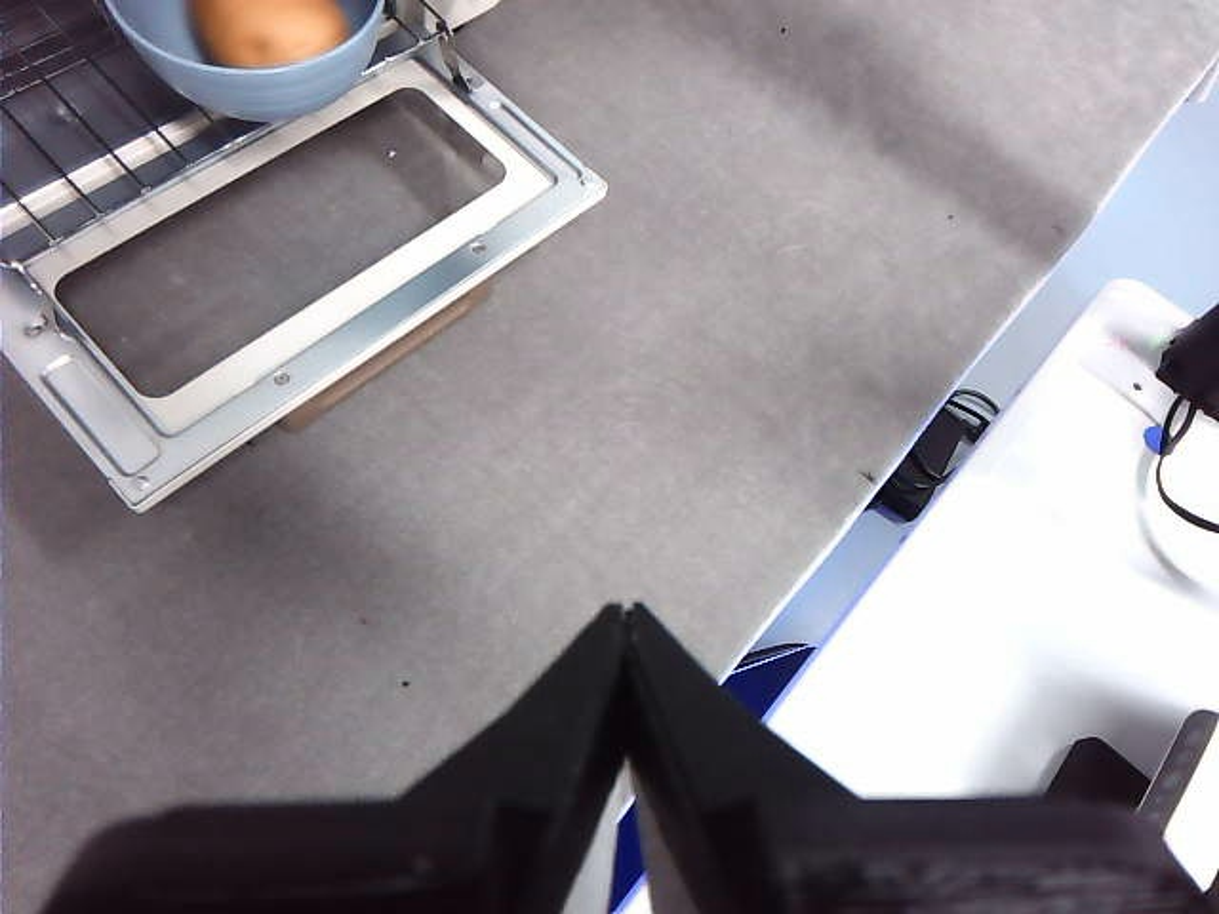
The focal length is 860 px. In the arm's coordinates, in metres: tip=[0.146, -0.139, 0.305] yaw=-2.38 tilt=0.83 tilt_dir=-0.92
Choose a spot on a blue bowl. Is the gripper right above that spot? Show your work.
Blue bowl: at (252, 94)
Going straight down, the gripper lands at: (549, 822)
Gap right in the picture ≈ -0.152 m
Gap up in the picture ≈ 0.303 m
Picture right, in the arm's axes = (cos(yaw), sin(yaw)) = (cos(-2.38), sin(-2.38)) = (-0.724, -0.690)
Picture up, in the arm's axes = (-sin(yaw), cos(yaw)) = (0.690, -0.724)
Move = gap right * picture right + gap up * picture up = -0.152 * (-0.724, -0.690) + 0.303 * (0.690, -0.724) = (0.319, -0.114) m
Goal = tip + move = (0.146, -0.139) + (0.319, -0.114) = (0.465, -0.253) m
Distance to move = sqrt(0.319^2 + (-0.114)^2) = 0.339 m
Lined up (within 0.02 m)? 0.339 >= 0.02, so no
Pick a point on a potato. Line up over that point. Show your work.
Potato: at (242, 33)
Going straight down, the gripper lands at: (549, 822)
Gap right in the picture ≈ -0.167 m
Gap up in the picture ≈ 0.350 m
Picture right, in the arm's axes = (cos(yaw), sin(yaw)) = (cos(-2.38), sin(-2.38)) = (-0.724, -0.690)
Picture up, in the arm's axes = (-sin(yaw), cos(yaw)) = (0.690, -0.724)
Move = gap right * picture right + gap up * picture up = -0.167 * (-0.724, -0.690) + 0.350 * (0.690, -0.724) = (0.362, -0.138) m
Goal = tip + move = (0.146, -0.139) + (0.362, -0.138) = (0.508, -0.277) m
Distance to move = sqrt(0.362^2 + (-0.138)^2) = 0.387 m
Lined up already (within 0.02 m)? 0.387 >= 0.02, so no
